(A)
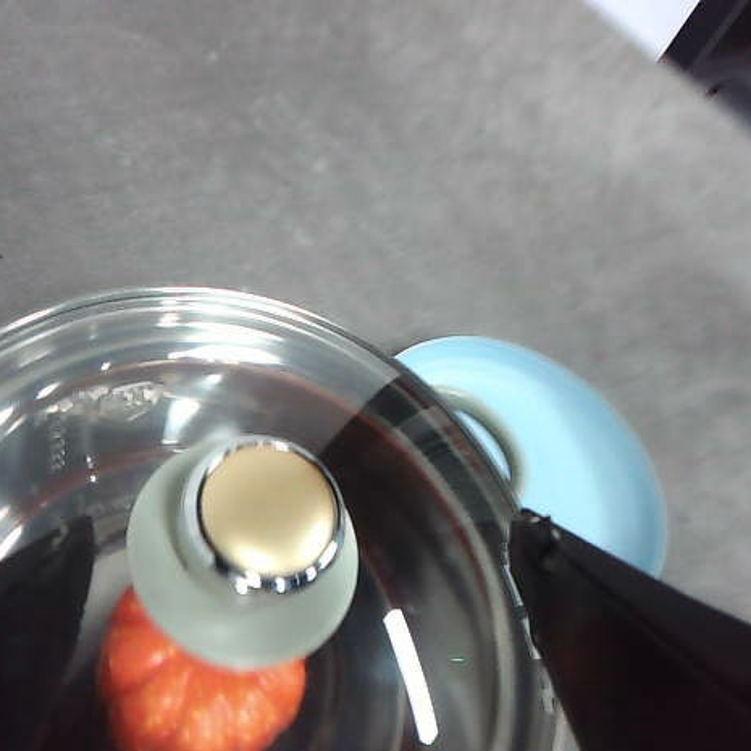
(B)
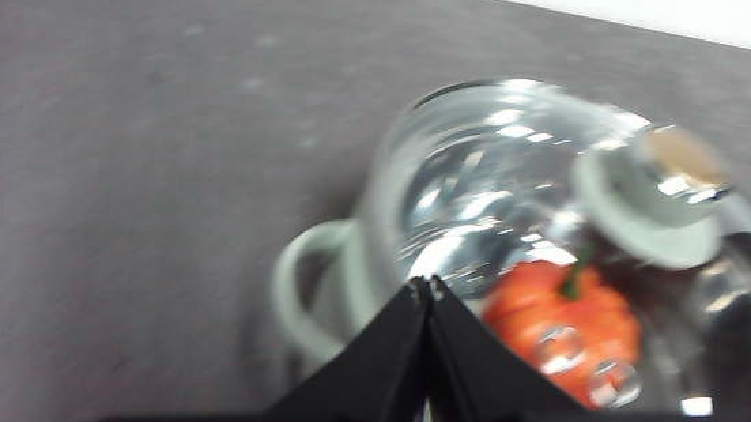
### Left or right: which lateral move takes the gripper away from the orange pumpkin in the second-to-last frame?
Right

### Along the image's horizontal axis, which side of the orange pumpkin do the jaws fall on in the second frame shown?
Left

